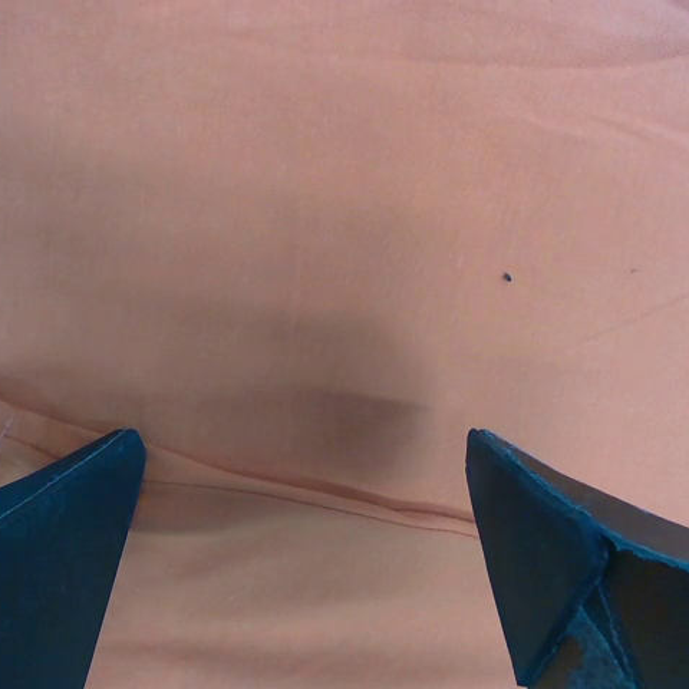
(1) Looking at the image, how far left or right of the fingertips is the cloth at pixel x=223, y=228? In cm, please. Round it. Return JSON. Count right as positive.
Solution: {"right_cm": -2}
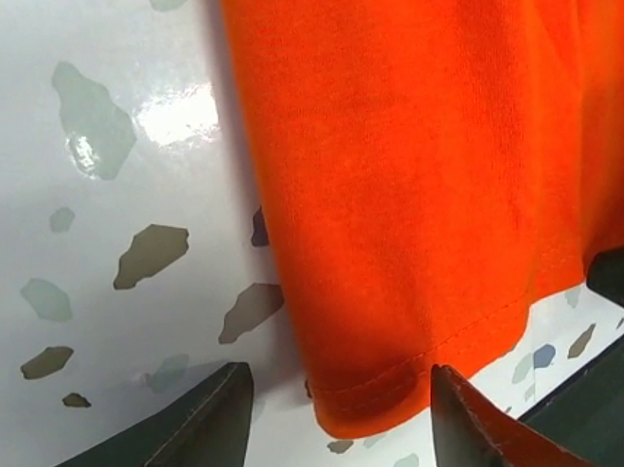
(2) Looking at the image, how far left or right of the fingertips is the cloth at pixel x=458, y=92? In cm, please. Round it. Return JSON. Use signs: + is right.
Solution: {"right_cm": 3}
